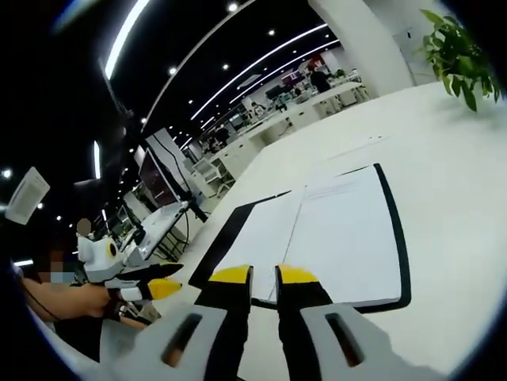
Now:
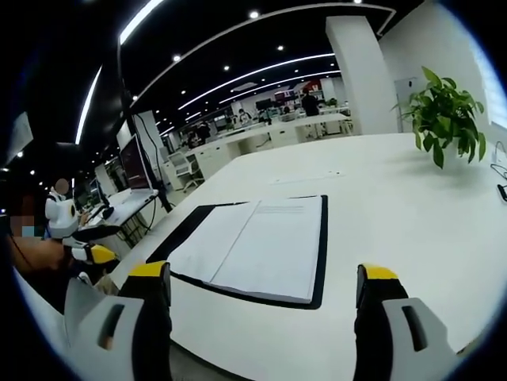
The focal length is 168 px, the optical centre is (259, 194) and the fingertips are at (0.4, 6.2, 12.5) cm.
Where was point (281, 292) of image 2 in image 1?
[364, 295]
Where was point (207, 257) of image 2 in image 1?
[261, 265]
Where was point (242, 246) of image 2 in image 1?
[300, 244]
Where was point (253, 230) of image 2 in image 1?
[307, 221]
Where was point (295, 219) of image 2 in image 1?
[352, 197]
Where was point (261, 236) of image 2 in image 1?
[320, 226]
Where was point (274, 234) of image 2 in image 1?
[335, 221]
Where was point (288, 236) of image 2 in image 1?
[353, 219]
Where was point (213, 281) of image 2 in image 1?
[272, 296]
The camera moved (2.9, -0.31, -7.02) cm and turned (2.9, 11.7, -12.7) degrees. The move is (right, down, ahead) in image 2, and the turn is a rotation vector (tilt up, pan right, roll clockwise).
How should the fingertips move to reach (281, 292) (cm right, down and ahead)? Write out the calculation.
In image 1: (364, 295)
Lens distortion: too large to triangulate
Depth ~ 22.5 cm
Right of the camera ~ 3.3 cm
Down from the camera ~ 15.0 cm
From the fingertips = (right, down, depth) - fingertips = (3.3, 15.0, 22.5) - (0.4, 6.2, 12.5) = (2.9, 8.8, 10.0) cm
Would closing now pinch that exact spot? no
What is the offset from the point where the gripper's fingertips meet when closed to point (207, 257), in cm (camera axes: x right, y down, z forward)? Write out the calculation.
In image 1: (261, 265)
Lens distortion: too large to triangulate
Depth ~ 34.9 cm
Right of the camera ~ -11.8 cm
Down from the camera ~ 14.3 cm
From the fingertips = (right, down, depth) - fingertips = (-11.8, 14.3, 34.9) - (0.4, 6.2, 12.5) = (-12.2, 8.1, 22.4) cm
Would closing now pinch that exact spot? no
